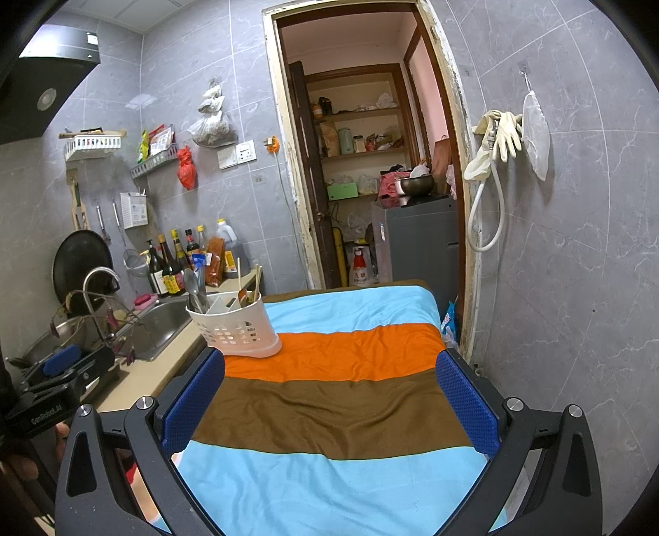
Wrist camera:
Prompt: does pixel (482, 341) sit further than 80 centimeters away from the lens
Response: yes

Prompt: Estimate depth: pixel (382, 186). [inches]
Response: approximately 74.8 inches

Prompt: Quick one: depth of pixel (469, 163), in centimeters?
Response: approximately 85.0 centimeters

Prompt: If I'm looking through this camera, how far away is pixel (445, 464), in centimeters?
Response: approximately 21.5 centimeters

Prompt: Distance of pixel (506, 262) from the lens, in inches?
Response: approximately 34.6 inches

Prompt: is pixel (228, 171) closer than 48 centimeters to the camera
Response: no

